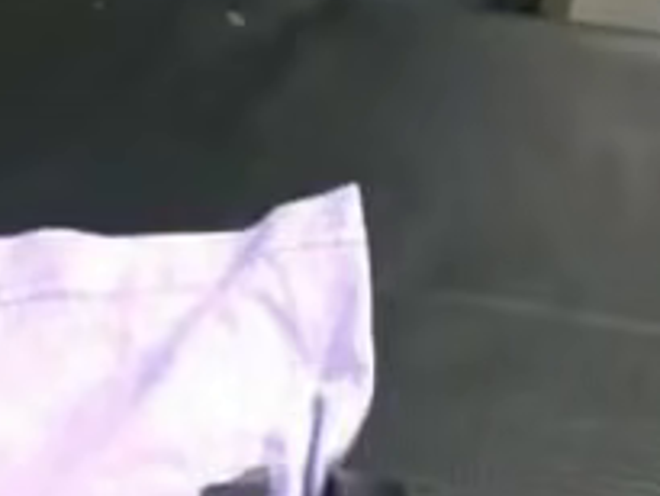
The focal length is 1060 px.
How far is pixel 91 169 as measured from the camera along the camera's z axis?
303 millimetres

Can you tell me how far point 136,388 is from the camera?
0.850ft

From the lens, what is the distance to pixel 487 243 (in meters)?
0.284

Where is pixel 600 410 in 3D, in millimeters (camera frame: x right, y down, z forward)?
(61, 37, 246)

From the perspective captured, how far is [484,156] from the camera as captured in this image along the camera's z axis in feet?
1.010

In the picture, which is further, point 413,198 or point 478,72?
point 478,72

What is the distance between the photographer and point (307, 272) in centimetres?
27.2

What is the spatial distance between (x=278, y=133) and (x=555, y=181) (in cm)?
8.1

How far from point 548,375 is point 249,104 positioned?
12.8 cm

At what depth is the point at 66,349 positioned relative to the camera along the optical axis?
260 mm

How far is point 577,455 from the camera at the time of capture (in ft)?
0.779

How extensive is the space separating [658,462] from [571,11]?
0.927m

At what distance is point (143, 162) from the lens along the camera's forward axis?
305mm

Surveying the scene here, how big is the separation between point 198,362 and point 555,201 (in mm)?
108

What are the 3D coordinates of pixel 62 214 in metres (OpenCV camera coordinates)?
(-0.074, -0.009, 0.289)

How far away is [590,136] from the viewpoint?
1.028 feet

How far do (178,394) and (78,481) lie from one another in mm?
31

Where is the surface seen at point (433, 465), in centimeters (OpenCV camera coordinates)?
(2.2, 4.8, 23.5)
